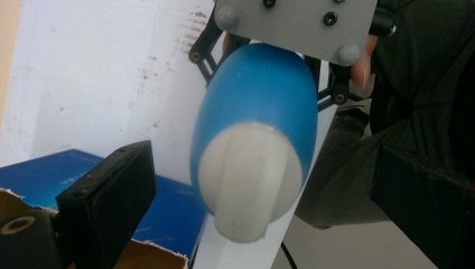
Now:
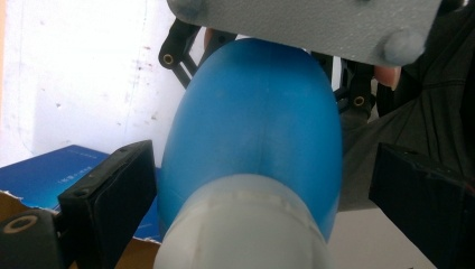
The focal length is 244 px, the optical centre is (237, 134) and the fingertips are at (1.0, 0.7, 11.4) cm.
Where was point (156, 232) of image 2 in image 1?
[155, 235]
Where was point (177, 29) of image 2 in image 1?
[206, 34]
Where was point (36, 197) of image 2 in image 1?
[37, 197]
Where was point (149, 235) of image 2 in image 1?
[149, 239]
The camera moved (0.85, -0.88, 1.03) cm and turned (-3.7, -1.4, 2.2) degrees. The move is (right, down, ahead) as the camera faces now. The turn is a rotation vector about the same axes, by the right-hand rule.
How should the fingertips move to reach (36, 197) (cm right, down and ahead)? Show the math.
In image 1: (37, 197)
Lens distortion: small
With the camera's turn undone = (37, 197) rotated by (3.7, 1.4, -2.2) degrees = (52, 187)
Parallax in x = 52 − 36 = 16 px
Pixels from centre = 52 − 237 = -185 px
Depth = (focal length × move right − pixels from centre × move ahead) / parallax = (244 × 0.85 − (-185) × 1.03) / 16 = (207.4 − (-190.55)) / 16 = 397.95 / 16 = 24.9 cm
Right of the camera ≈ -20.8 cm
Down from the camera ≈ 6.5 cm
From the fingertips = (right, down, depth) − fingertips = (-20.8, 6.5, 24.9) − (1.0, 0.7, 11.4) = (-21.8, 5.8, 13.5) cm
Between the fingers? no
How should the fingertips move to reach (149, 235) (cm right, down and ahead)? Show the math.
In image 1: (149, 239)
Lens distortion: small
With the camera's turn undone = (149, 239) rotated by (3.7, 1.4, -2.2) degrees = (161, 223)
Parallax in x = 161 − 149 = 12 px
Pixels from centre = 161 − 237 = -76 px
Depth = (focal length × move right − pixels from centre × move ahead) / parallax = (244 × 0.85 − (-76) × 1.03) / 12 = (207.4 − (-78.28)) / 12 = 285.68 / 12 = 23.8 cm
Right of the camera = (x − centre x) × depth / focal length = (149 − 237) × 23.8 / 244 = -8.6 cm
Down from the camera = (y − centre y) × depth / focal length = (235 − 134) × 23.8 / 244 = 9.9 cm
From the fingertips = (right, down, depth) − fingertips = (-8.6, 9.9, 23.8) − (1.0, 0.7, 11.4) = (-9.6, 9.2, 12.4) cm
Between the fingers? no
